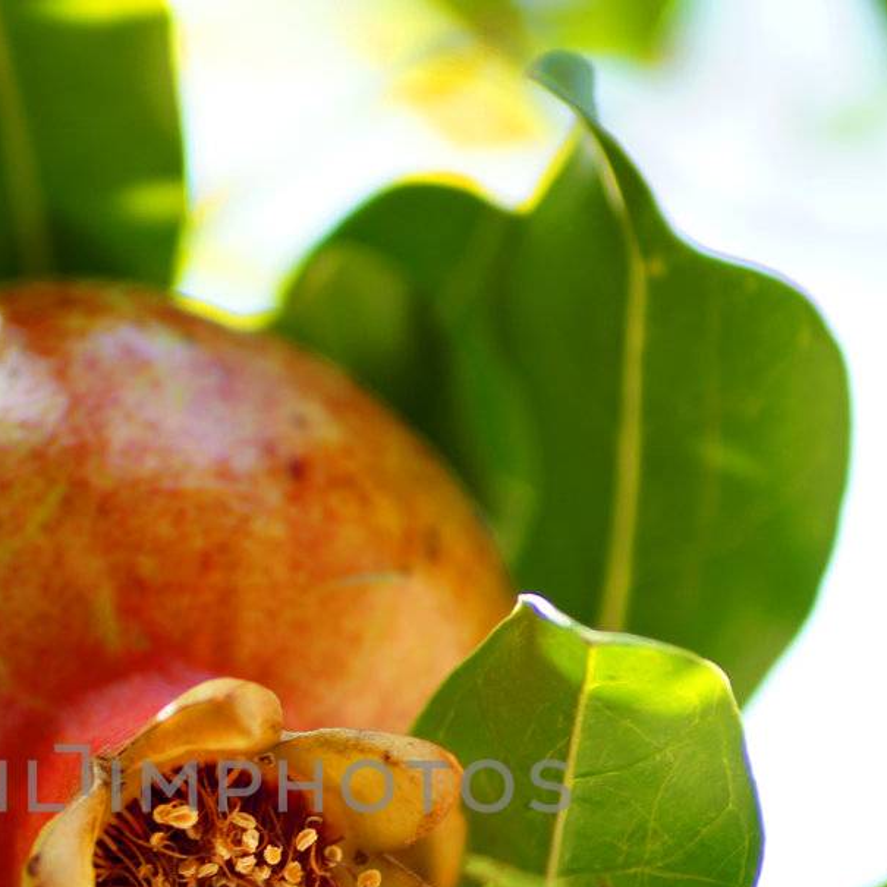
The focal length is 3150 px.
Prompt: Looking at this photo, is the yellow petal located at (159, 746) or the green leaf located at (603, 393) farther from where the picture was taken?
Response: the green leaf

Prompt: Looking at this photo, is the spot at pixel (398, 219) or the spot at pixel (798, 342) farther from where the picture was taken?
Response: the spot at pixel (398, 219)

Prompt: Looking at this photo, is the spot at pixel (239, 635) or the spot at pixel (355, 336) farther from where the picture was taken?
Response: the spot at pixel (355, 336)

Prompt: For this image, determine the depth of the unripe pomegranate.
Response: roughly 20 centimetres

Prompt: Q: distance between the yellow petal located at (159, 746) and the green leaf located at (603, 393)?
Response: roughly 6 centimetres

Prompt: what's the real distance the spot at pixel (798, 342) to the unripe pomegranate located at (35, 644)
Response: roughly 6 centimetres

